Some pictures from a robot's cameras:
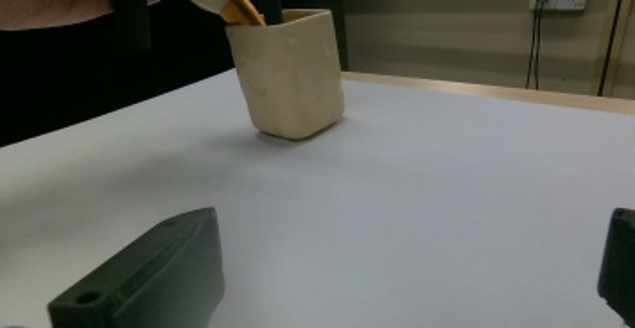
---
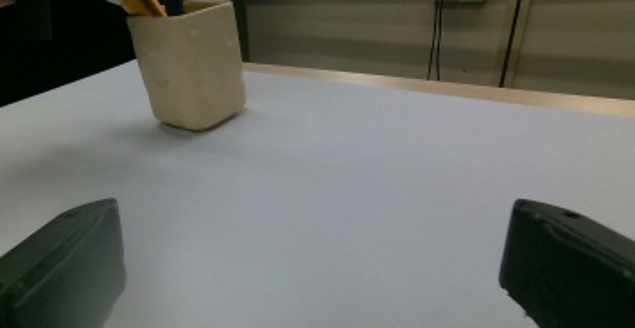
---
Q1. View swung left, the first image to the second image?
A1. no

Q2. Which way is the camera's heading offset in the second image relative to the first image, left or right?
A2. right

